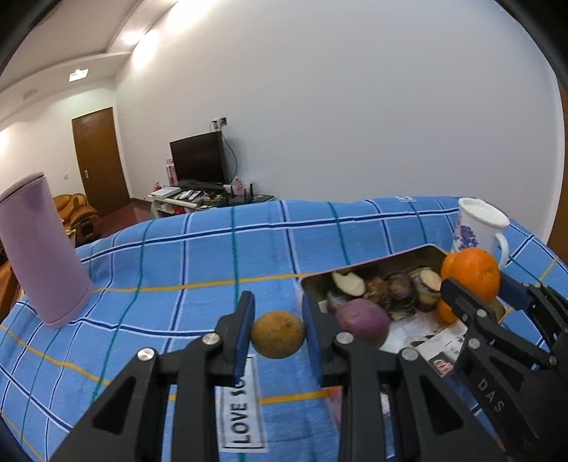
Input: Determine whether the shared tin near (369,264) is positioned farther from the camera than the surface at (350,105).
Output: Nope
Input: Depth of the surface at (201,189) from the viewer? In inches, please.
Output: 72.6 inches
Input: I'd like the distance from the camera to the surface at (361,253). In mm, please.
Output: 304 millimeters
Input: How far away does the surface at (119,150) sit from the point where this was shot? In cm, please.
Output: 309.8 centimeters
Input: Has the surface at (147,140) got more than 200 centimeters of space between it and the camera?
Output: Yep
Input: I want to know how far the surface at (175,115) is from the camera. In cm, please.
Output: 186.2 centimeters
